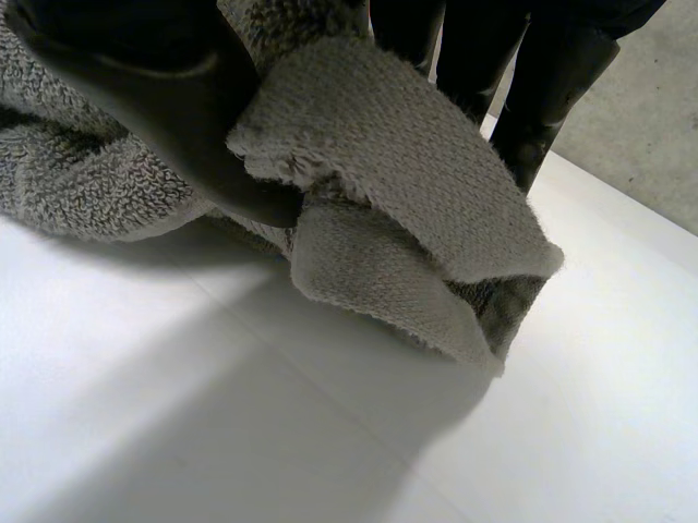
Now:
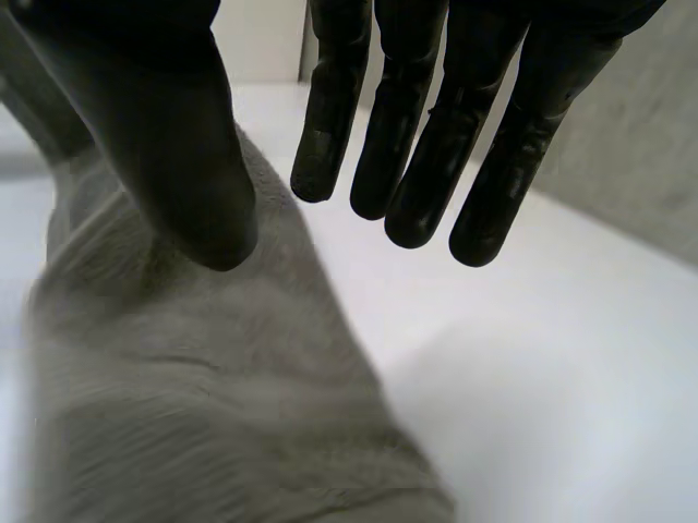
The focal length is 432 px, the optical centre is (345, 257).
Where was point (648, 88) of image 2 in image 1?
out of view
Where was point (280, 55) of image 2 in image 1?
out of view
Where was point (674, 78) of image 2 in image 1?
out of view
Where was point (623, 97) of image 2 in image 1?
out of view
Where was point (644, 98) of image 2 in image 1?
out of view
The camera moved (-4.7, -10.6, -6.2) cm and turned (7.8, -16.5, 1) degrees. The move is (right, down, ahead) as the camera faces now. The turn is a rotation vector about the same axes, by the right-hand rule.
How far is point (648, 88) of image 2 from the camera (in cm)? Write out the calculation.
In image 1: out of view, so can't triangulate
Depth ≈ 54.3 cm
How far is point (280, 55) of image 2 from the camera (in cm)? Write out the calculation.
In image 1: out of view, so can't triangulate
Depth ≈ 93.7 cm
